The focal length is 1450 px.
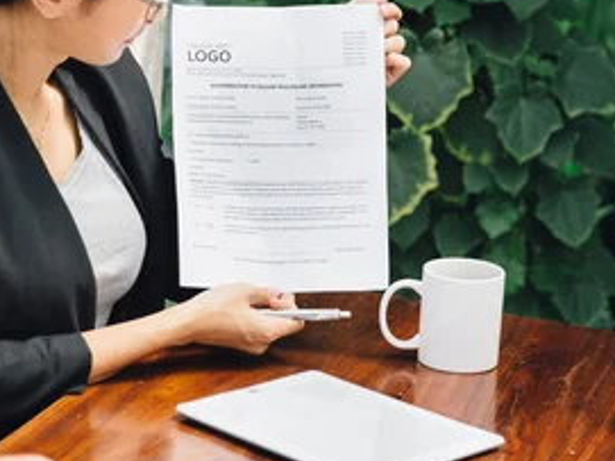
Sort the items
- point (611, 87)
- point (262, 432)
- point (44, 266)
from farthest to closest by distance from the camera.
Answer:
point (611, 87), point (44, 266), point (262, 432)

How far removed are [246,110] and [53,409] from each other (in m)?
0.48

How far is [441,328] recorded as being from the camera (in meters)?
1.75

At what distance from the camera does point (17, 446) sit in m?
1.47

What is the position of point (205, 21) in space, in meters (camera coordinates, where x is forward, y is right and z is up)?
(1.83, -0.13, 0.26)

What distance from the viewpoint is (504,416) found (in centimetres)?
164

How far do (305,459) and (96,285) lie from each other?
1.87 ft

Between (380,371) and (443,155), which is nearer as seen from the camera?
(380,371)

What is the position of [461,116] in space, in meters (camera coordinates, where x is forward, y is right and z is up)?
(2.95, 0.31, 0.23)

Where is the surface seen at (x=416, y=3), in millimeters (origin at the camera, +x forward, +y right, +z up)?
(2792, 206, 432)

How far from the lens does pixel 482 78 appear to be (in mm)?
2968

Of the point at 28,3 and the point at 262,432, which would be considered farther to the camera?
the point at 28,3

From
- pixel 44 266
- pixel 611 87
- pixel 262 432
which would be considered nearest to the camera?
pixel 262 432

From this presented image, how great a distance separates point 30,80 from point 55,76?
0.15 meters

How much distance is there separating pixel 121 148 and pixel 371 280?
1.45 feet

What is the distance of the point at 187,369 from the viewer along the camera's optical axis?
175 centimetres

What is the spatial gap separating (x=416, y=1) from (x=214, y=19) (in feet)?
3.38

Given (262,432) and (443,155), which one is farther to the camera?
(443,155)

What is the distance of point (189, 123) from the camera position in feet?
6.04

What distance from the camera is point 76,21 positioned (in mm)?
1847

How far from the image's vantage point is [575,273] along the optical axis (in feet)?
10.0

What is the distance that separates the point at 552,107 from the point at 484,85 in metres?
0.15

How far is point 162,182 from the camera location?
2.11 metres
